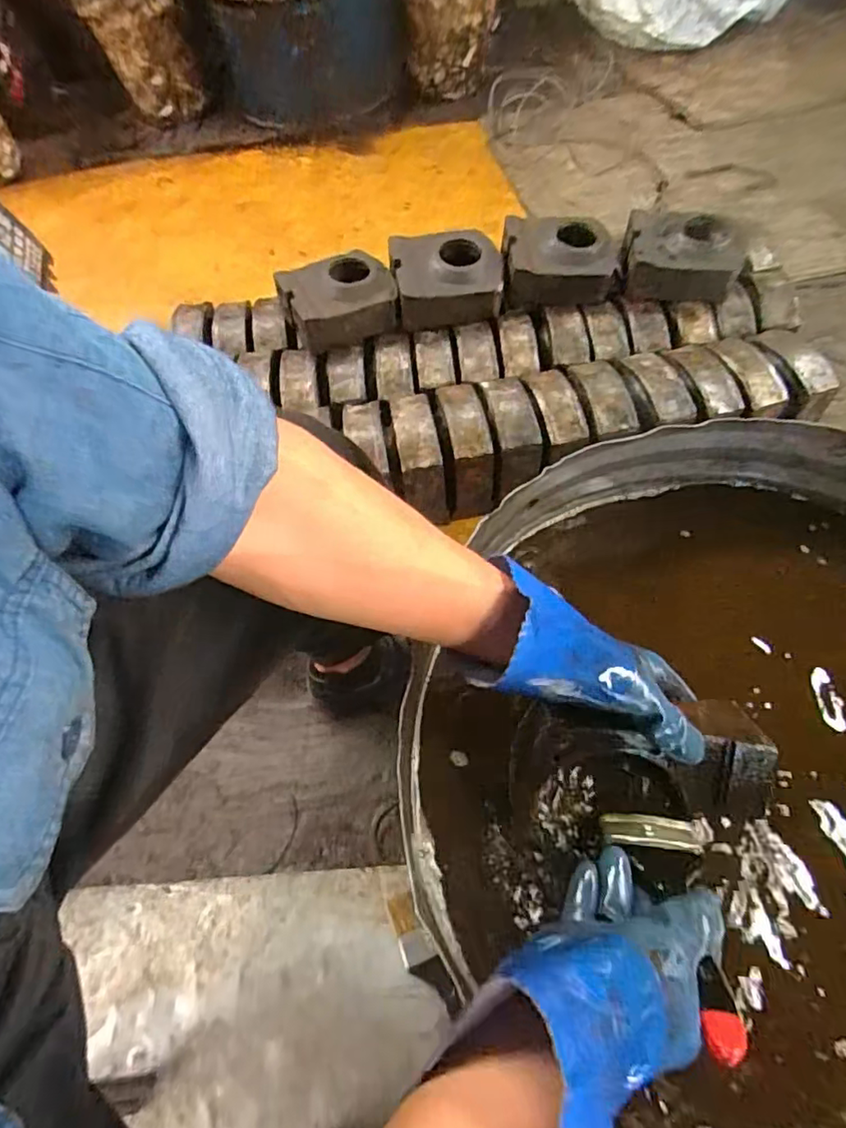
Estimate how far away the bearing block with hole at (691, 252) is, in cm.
100.1
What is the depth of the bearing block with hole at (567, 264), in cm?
102.6
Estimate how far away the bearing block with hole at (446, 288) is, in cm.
103.8
